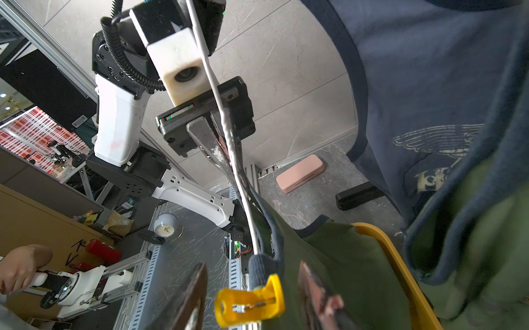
The depth at the small yellow bin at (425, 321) is 11.6 in.
To face the small yellow bin head-on, the hand should translate 10.6 in to the right and 9.9 in down.
